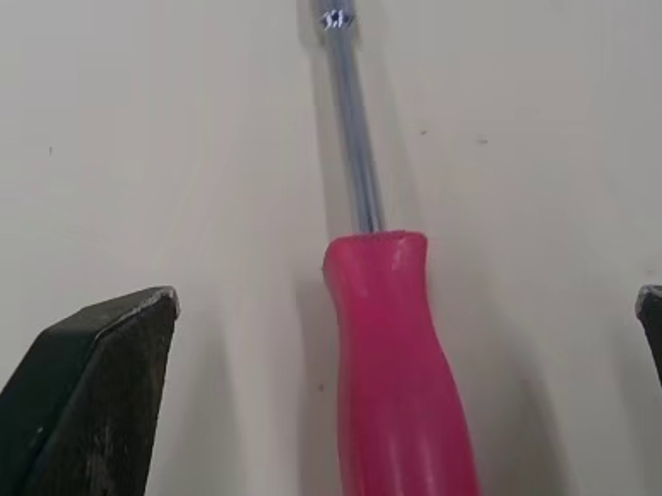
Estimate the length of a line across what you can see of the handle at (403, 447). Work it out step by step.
Physical size ≈ 2.0 cm
Edge pixels: (339, 455), (468, 439)
Size in the image = √((468 − 339)² + (455 − 439)²) = 130 px
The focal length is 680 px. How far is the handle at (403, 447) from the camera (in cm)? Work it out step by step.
Depth = focal length × physical size / size in the image = 680 × 2.0 / 130 = 10.5 cm
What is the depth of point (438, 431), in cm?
9.9
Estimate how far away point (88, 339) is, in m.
0.073
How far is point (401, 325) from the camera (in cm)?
10.7
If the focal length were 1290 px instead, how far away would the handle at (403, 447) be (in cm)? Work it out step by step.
Depth = focal length × physical size / size in the image = 1290 × 2.0 / 130 = 19.8 cm
